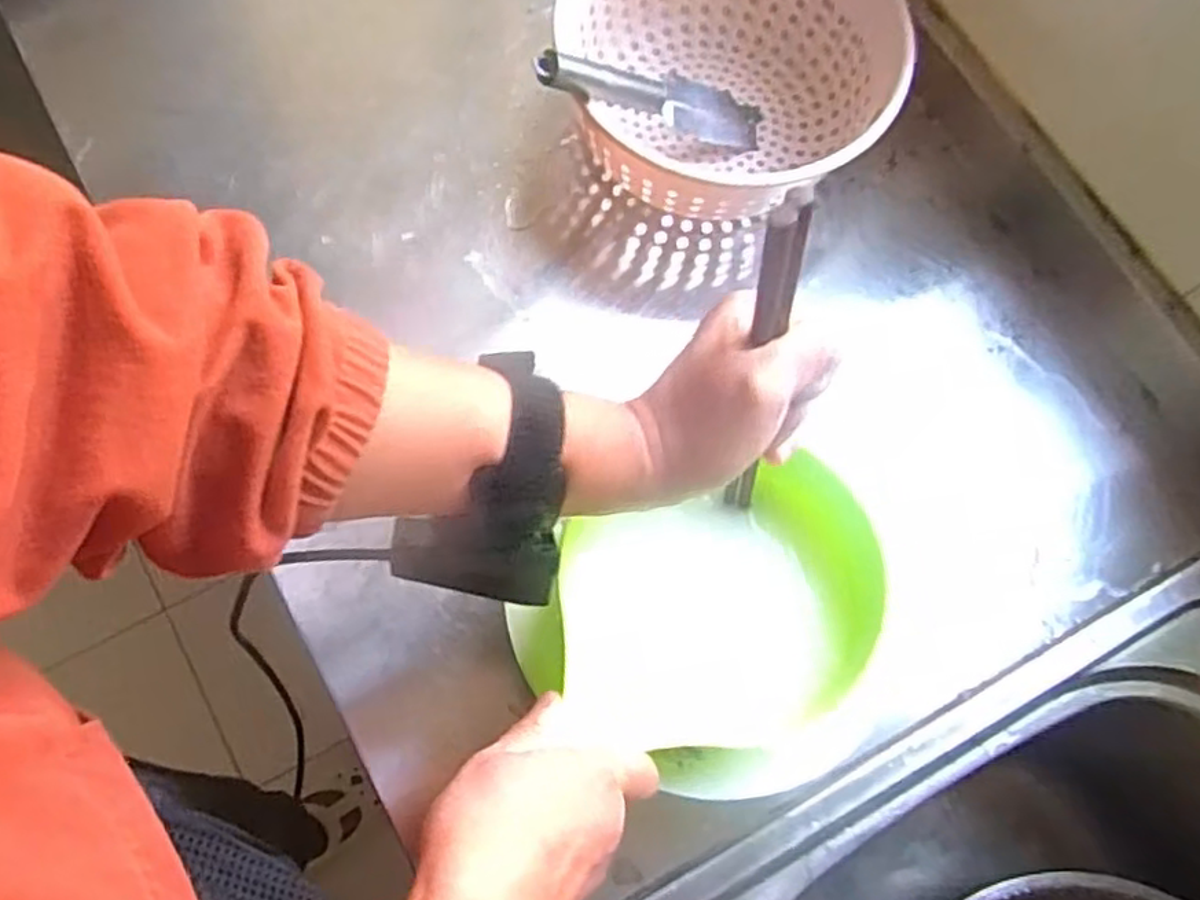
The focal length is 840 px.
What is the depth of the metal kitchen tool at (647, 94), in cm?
49.7
